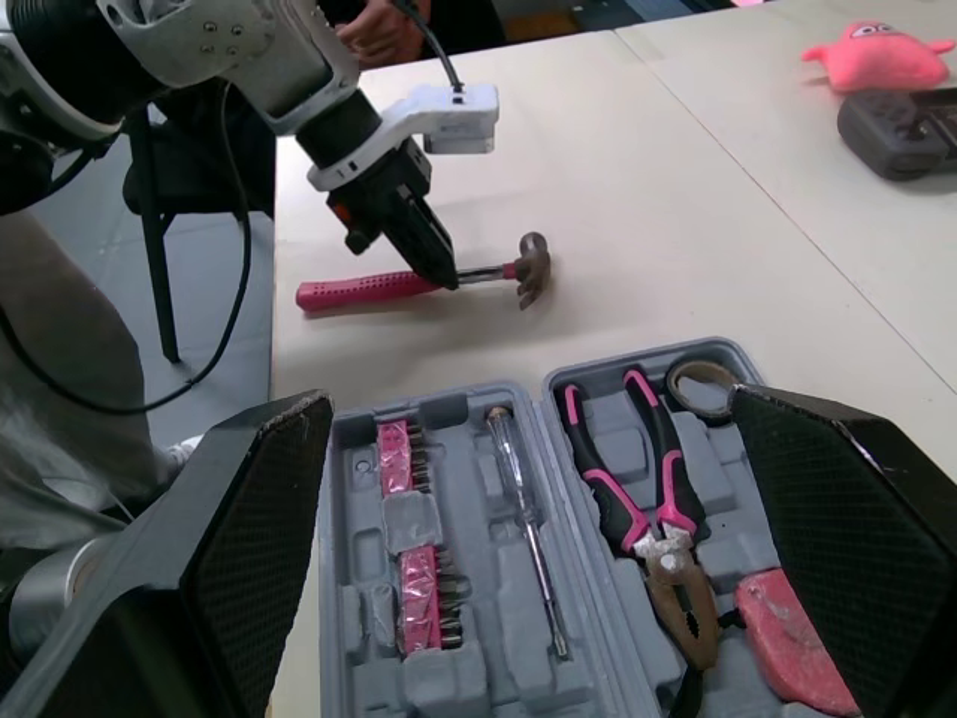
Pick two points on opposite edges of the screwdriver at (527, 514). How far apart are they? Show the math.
True size ≈ 13.2 cm
Edge pixels: (496, 407), (569, 655)
Size in pixels = √((569 - 496)² + (655 - 407)²) = 259 px
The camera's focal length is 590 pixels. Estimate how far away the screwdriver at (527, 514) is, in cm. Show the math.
Depth = focal length · true size / size in pixels = 590 · 13.2 / 259 = 30.1 cm
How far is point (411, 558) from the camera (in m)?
0.276
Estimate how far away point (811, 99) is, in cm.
54.1
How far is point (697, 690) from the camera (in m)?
0.235
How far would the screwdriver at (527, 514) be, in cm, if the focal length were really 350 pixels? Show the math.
Depth = focal length · true size / size in pixels = 350 · 13.2 / 259 = 17.8 cm
